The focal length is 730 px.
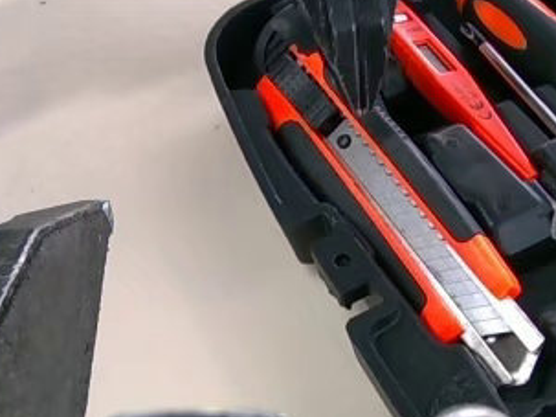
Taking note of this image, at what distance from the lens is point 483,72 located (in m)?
0.254

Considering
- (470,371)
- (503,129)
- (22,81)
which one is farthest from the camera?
(22,81)

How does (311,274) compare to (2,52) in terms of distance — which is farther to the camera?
(2,52)

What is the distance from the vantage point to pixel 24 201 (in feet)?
0.846

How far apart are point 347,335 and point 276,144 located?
6.7 cm

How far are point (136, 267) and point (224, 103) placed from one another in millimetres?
61

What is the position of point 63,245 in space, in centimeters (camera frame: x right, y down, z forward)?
(-2.5, 0.4, 8.4)

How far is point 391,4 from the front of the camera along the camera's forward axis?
0.679ft

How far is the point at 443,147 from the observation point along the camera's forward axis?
0.743 ft

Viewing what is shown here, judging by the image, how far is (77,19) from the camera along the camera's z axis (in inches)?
12.22

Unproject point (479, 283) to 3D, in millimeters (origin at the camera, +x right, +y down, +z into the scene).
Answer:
(56, 21, 201)

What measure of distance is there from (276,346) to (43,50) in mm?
166

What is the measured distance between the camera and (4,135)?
27.9 centimetres

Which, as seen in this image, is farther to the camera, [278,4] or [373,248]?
[278,4]

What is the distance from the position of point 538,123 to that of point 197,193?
116 millimetres

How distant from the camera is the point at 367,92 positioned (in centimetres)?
21.7

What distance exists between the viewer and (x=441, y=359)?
194 mm

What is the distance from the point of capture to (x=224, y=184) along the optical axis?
252 mm

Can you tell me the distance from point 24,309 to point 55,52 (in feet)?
0.826

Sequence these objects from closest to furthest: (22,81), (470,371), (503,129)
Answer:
1. (470,371)
2. (503,129)
3. (22,81)

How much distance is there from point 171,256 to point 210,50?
0.072 m

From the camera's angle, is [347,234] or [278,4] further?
[278,4]

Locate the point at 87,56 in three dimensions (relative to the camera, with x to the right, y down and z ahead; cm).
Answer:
(-7.7, -6.2, 29.7)
